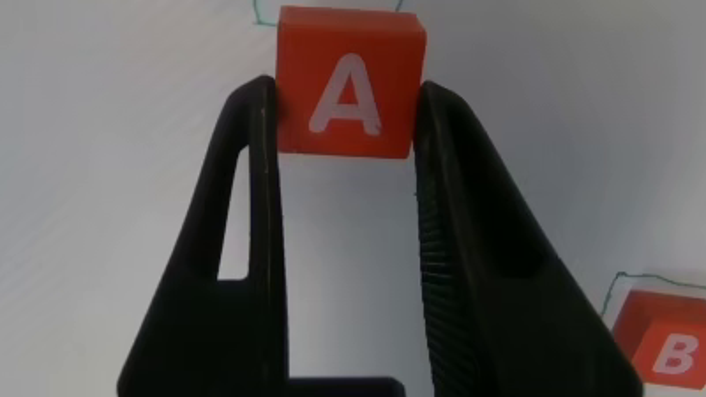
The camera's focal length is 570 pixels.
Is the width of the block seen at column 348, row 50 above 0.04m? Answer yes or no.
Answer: no
